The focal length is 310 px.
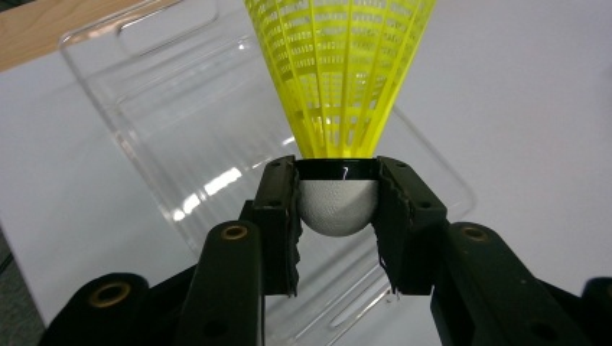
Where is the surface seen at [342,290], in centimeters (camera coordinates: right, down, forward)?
(2.9, 9.2, 24.5)

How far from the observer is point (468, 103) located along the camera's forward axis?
1.051 feet

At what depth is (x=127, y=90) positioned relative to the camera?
283 mm

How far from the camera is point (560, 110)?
33.1cm

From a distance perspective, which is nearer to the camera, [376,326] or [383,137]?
[376,326]

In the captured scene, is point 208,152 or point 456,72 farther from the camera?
point 456,72

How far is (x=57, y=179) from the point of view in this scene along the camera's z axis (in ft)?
0.821

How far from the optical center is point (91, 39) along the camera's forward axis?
29.7 centimetres

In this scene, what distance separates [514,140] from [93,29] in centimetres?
42.9

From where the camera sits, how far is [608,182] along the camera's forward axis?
0.306m

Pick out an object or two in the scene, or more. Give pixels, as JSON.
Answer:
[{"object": "shuttlecock", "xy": [339, 80]}]

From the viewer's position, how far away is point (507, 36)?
0.359 meters

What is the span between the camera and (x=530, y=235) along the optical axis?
10.96 inches

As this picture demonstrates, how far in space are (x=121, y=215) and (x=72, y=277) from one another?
0.053 meters

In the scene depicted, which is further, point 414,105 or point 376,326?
point 414,105

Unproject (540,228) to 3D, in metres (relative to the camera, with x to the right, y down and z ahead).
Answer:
(0.213, 0.050, 0.282)

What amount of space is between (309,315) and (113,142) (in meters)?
0.216

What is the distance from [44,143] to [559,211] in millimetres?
460
